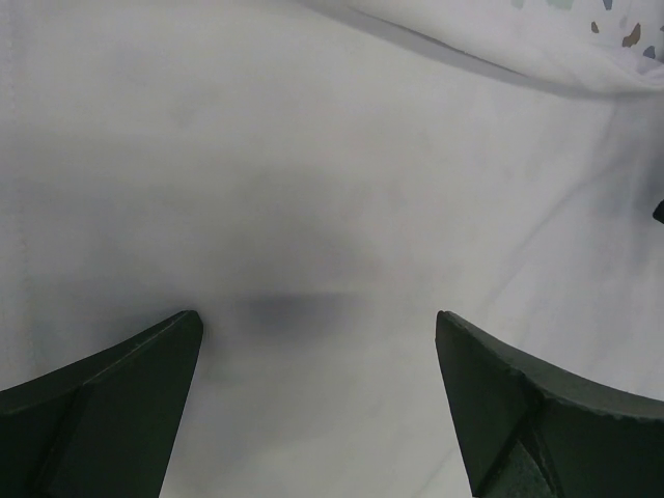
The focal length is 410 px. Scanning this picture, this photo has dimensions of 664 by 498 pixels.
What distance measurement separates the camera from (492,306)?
0.746ft

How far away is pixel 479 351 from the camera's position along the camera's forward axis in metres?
0.10

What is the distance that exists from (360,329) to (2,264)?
0.14 metres

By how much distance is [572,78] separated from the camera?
220 millimetres

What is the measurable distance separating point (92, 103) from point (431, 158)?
0.14m

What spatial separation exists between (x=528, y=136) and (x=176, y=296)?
19.0cm

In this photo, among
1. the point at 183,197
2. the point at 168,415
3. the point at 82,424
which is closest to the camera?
the point at 82,424

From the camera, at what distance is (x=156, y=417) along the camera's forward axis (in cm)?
11.0

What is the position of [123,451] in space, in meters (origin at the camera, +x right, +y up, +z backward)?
(-0.050, -0.047, -0.093)

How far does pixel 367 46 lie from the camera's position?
16.1 centimetres

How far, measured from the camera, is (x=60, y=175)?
123 millimetres

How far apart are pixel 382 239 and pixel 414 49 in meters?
0.08

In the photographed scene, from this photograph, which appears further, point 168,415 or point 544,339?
point 544,339

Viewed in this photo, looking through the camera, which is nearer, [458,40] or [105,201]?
[105,201]

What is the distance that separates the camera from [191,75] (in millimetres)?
134

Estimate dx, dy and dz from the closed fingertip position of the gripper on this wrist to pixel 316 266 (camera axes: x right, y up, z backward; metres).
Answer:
(-0.001, 0.019, -0.023)

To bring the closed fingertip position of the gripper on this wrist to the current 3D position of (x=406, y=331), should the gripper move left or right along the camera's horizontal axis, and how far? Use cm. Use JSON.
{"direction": "right", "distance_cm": 4.2}

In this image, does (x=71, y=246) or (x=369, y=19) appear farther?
(x=369, y=19)

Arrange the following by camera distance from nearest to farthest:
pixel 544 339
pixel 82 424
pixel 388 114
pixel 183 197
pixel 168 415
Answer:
pixel 82 424 < pixel 168 415 < pixel 183 197 < pixel 388 114 < pixel 544 339

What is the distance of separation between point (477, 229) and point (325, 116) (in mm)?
102

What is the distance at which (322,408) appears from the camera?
187 mm

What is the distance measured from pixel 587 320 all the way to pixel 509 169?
13.8cm

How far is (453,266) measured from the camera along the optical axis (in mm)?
208

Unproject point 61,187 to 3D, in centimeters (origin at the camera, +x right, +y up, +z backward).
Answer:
(-8.6, 2.0, -12.4)

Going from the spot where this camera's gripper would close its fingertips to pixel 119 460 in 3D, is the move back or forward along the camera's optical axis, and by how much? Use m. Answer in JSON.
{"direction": "back", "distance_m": 0.057}

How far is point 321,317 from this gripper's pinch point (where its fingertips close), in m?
0.03

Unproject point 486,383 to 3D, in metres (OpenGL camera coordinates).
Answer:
(0.036, -0.032, -0.099)
